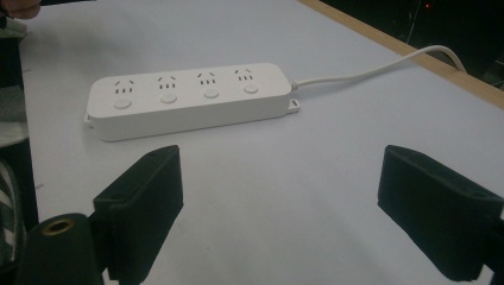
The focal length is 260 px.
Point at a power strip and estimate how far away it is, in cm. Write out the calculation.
Position in the image: (142, 105)
Endpoints: (87, 112), (290, 86)
Size in pixels = √((290 - 87)² + (112 - 86)²) = 205 px
Real size ≈ 20.0 cm
Depth = focal length × real size / size in pixels = 260 × 20.0 / 205 = 25.4 cm
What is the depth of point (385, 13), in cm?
173.7
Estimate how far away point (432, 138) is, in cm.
28.9
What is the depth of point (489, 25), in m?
1.455
